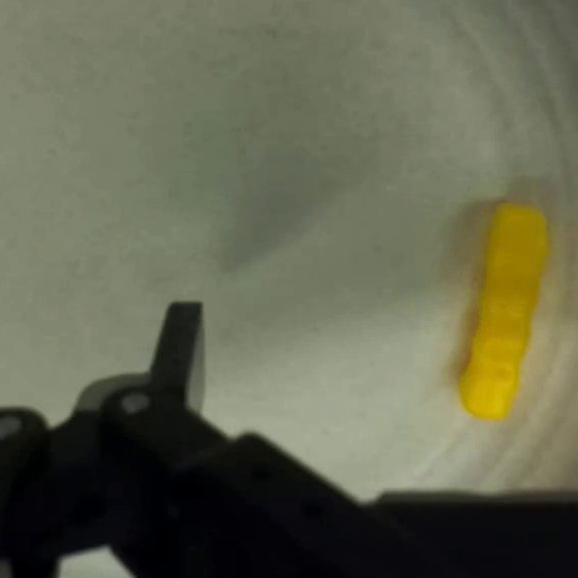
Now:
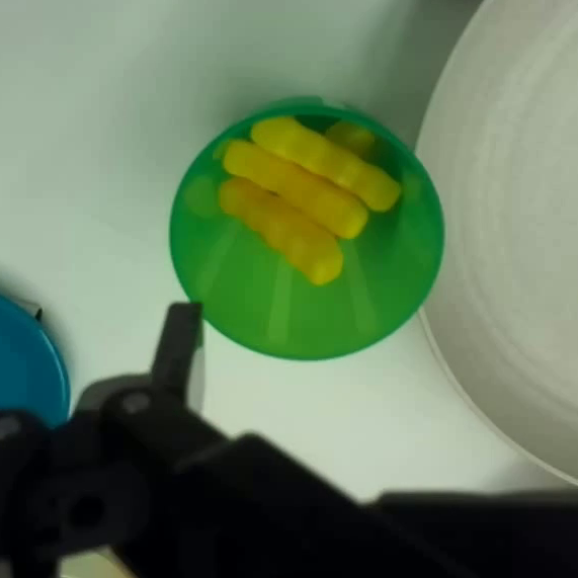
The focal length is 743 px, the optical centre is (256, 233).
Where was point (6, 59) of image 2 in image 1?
out of view
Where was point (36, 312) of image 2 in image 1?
out of view
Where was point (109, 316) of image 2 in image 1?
out of view
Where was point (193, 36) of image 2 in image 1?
out of view
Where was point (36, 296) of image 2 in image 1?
out of view
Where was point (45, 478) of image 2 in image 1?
on the gripper
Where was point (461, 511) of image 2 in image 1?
on the gripper
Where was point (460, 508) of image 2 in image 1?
on the gripper
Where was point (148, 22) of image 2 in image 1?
out of view
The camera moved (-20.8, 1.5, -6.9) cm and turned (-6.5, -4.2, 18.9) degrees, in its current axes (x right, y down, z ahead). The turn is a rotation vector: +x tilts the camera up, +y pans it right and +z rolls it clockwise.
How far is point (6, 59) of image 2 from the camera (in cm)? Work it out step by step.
In image 1: out of view, so can't triangulate
Depth by eye ≈ 27.6 cm
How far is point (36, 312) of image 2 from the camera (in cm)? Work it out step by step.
In image 1: out of view, so can't triangulate
Depth by eye ≈ 31.3 cm
